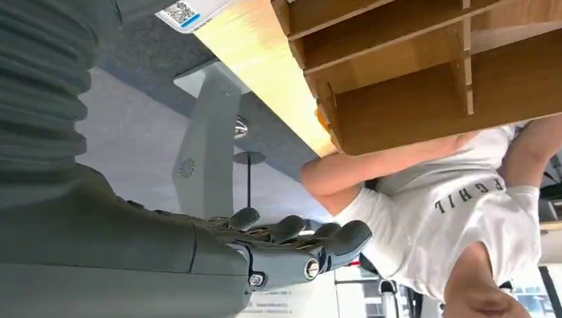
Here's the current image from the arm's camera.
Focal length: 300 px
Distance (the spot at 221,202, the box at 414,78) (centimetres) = 114
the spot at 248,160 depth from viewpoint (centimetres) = 257
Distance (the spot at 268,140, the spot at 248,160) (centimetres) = 39
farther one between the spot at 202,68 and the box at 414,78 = spot at 202,68
